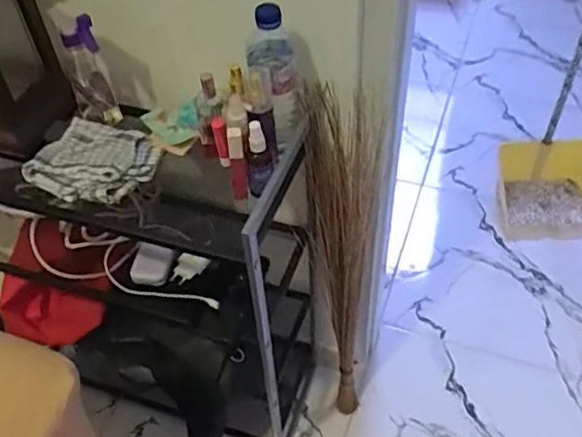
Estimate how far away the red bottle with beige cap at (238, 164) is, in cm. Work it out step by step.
Endpoints: (234, 127), (241, 200)
True span: about 9.7 cm
Apparent span = sqrt((241 - 234)^2 + (200 - 127)^2) = 73 px
Focal length: about 600 px
Depth = focal length * true span / apparent span = 600 * 9.7 / 73 = 79.7 cm
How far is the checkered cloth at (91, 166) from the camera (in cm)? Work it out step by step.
Endpoints: (36, 152), (153, 178)
True span: about 16.6 cm
Apparent span = sqrt((153 - 36)^2 + (178 - 152)^2) = 120 px
Depth = focal length * true span / apparent span = 600 * 16.6 / 120 = 83.0 cm
